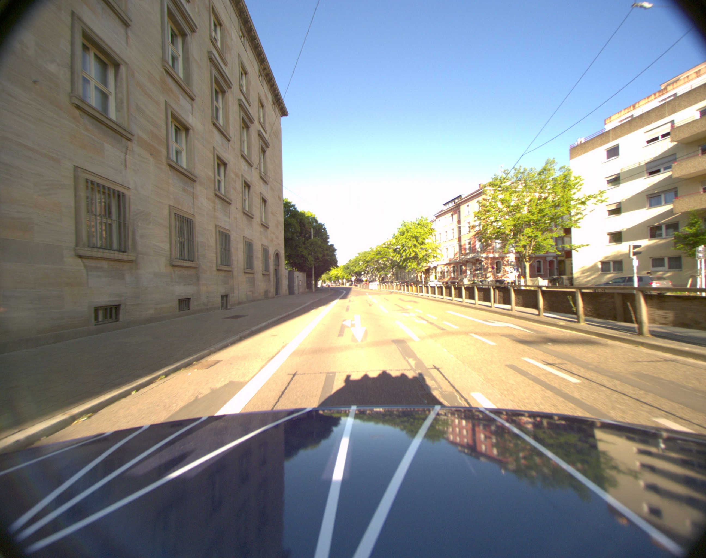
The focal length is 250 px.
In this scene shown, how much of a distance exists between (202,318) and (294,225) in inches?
1015

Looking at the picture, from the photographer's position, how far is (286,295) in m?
26.4

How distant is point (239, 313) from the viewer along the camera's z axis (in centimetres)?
1299

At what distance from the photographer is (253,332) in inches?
337

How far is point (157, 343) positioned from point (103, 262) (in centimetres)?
303

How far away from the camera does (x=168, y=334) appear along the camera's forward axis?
7.90 meters

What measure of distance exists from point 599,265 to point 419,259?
29687 millimetres

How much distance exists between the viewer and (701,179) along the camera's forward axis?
1887cm

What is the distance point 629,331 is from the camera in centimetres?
605

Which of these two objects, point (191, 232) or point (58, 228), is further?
point (191, 232)

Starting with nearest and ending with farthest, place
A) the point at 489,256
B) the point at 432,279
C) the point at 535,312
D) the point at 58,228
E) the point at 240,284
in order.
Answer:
the point at 58,228, the point at 535,312, the point at 240,284, the point at 489,256, the point at 432,279

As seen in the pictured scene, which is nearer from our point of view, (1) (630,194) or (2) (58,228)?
(2) (58,228)

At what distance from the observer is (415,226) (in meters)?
52.1

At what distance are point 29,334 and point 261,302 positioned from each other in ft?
44.3

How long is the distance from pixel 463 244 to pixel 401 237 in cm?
1150

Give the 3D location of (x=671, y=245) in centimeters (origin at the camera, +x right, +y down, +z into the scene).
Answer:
(2617, -298, 2044)

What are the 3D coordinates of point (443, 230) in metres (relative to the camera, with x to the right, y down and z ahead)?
(18.76, -10.74, 52.01)

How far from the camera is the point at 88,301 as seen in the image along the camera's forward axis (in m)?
6.94

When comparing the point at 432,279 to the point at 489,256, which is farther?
the point at 432,279

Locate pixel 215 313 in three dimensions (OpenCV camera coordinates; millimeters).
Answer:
(-7265, 1648, 13002)

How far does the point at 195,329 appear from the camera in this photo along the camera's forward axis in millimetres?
8687

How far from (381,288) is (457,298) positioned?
26.4m

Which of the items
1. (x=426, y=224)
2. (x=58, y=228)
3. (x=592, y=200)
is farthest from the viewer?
(x=426, y=224)
